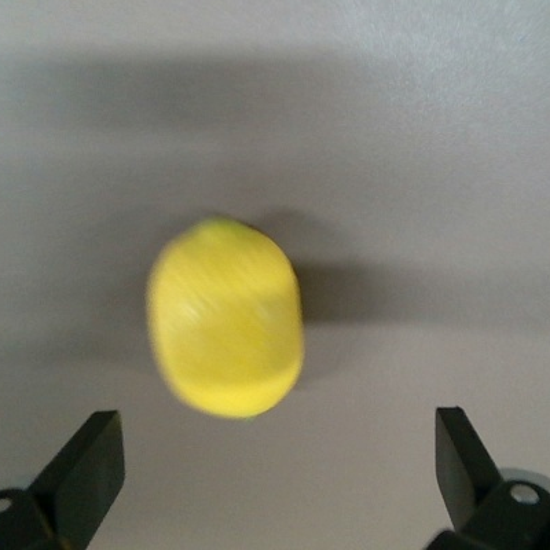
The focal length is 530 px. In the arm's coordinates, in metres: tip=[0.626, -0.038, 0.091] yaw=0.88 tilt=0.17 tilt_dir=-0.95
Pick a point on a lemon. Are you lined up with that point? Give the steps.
Lemon: pixel (224, 322)
Spot straight below the gripper: (293, 330)
Offset right in the picture ≈ -0.025 m
Offset up in the picture ≈ 0.009 m
Picture right, in the arm's axes = (cos(yaw), sin(yaw)) = (cos(0.88), sin(0.88)) = (0.637, 0.771)
Picture up, in the arm's axes = (-sin(yaw), cos(yaw)) = (-0.771, 0.637)
Move = offset right * picture right + offset up * picture up = -0.025 * (0.637, 0.771) + 0.009 * (-0.771, 0.637) = (-0.023, -0.014) m
Goal = tip + move = (0.626, -0.038) + (-0.023, -0.014) = (0.603, -0.052) m
Length of the move = sqrt((-0.023)^2 + (-0.014)^2) = 0.027 m
Lined up (within 0.02 m)? 0.027 >= 0.02, so no
